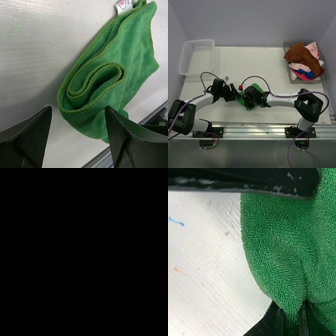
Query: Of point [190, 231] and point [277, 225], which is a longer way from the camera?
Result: point [190, 231]
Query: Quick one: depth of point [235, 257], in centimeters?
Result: 18.2
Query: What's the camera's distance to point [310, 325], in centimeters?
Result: 9.4
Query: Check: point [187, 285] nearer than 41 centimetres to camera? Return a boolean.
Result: true
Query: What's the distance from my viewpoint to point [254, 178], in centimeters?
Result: 8.3
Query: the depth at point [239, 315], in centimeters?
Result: 18.8
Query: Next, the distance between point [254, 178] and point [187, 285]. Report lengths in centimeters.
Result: 13.8
